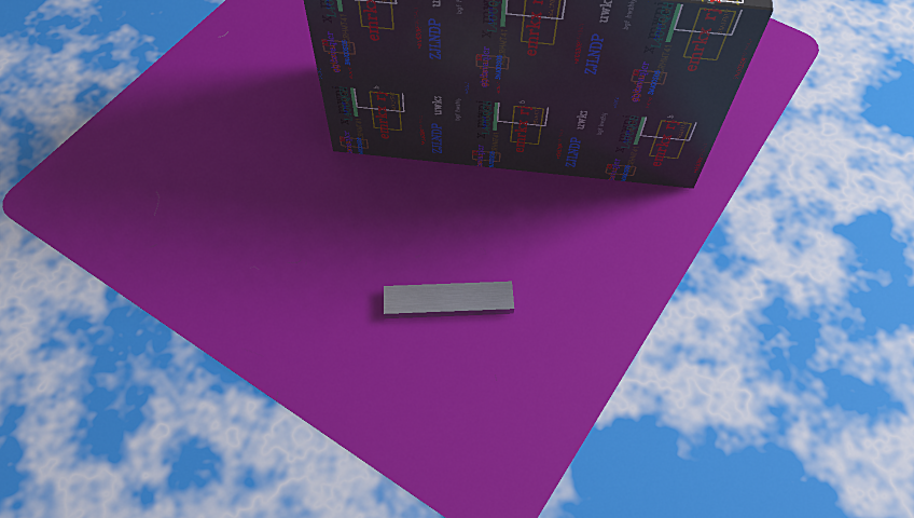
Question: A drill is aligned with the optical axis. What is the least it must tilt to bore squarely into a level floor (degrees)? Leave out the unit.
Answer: 30

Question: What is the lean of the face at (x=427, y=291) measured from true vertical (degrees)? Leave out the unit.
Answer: 90

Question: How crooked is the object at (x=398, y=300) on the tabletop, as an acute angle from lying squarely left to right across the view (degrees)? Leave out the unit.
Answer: 3

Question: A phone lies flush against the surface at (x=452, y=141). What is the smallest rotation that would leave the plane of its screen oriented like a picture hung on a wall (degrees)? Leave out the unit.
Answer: 0

